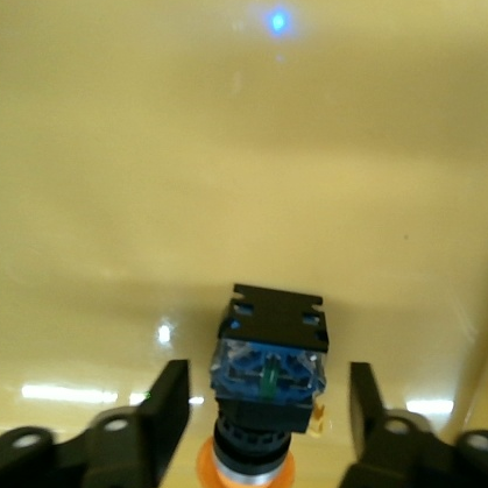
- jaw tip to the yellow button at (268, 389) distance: 1.8 cm
